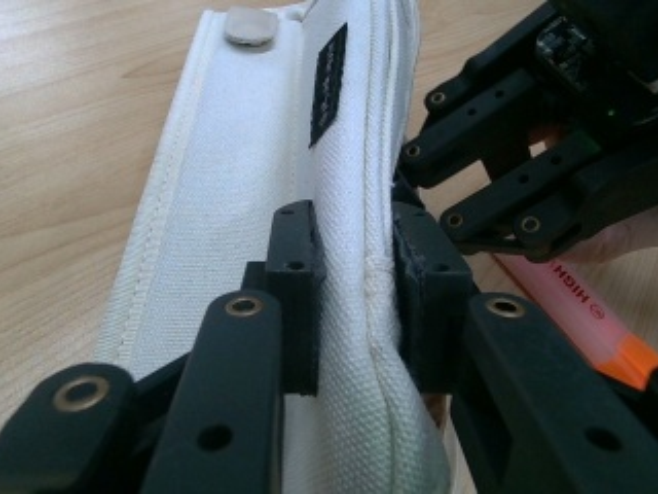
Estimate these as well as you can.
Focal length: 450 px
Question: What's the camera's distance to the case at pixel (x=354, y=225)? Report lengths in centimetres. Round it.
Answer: 10

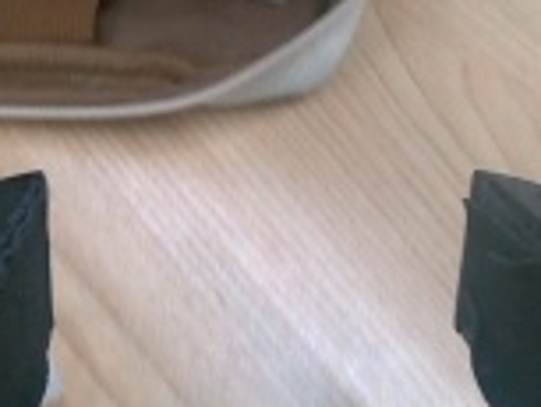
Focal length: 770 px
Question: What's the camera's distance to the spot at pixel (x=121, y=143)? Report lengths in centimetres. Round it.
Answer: 18

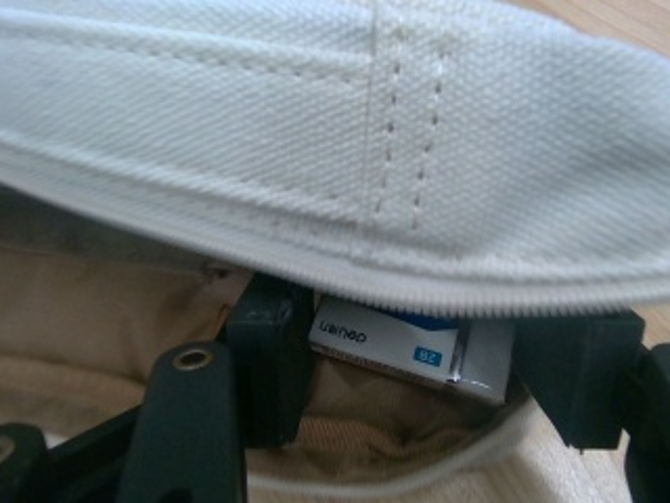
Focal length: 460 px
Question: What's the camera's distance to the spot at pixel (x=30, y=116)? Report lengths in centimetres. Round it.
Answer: 7

